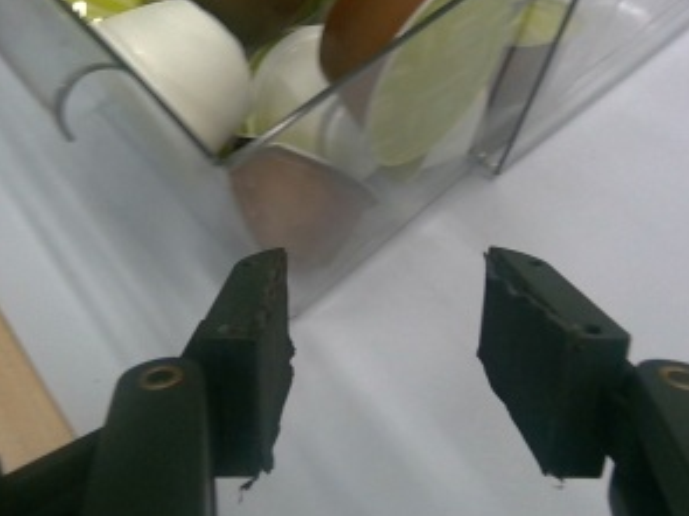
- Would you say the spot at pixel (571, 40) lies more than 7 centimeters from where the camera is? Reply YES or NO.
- YES
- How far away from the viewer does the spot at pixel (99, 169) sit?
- ~21.2 centimeters
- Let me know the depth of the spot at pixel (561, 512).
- ~15.3 centimeters
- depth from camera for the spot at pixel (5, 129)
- ~22.2 centimeters
